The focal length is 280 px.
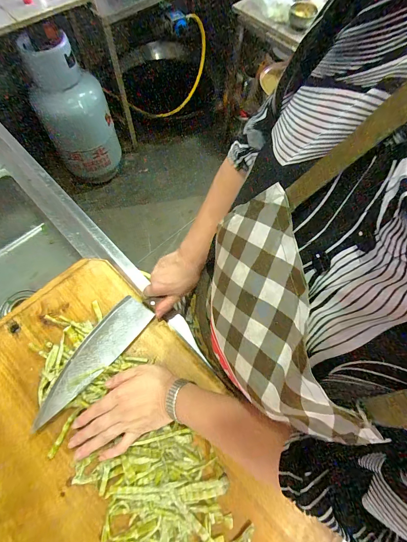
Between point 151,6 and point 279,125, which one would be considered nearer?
point 279,125

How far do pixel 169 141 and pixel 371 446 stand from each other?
185.1 cm

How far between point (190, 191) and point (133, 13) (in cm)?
98.5

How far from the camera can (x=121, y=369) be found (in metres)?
0.44

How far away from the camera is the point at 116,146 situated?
60.83 inches

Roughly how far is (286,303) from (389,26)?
0.19 meters

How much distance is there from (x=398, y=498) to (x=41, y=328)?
0.51m

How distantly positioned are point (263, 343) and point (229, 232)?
0.361 ft

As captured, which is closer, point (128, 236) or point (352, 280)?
point (352, 280)

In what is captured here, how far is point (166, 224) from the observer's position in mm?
1762

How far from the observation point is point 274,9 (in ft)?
3.90

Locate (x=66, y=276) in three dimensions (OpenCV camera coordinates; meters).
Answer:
(-0.262, 0.010, 0.523)

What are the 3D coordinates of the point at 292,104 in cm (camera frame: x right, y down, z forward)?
(7.2, -13.7, 22.4)

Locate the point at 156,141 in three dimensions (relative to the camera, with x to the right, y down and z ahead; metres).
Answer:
(-0.317, -0.876, 1.832)

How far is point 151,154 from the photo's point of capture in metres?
1.81

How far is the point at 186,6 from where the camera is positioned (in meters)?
1.43

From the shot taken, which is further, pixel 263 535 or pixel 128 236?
pixel 128 236

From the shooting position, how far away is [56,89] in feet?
4.05

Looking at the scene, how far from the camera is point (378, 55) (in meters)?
0.17

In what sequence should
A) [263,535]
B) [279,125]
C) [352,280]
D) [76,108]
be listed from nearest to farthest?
[352,280] → [279,125] → [263,535] → [76,108]

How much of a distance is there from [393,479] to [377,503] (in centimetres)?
2.2

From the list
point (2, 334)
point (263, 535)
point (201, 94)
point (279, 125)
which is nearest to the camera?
point (279, 125)

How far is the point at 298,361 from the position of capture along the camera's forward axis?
18.9cm
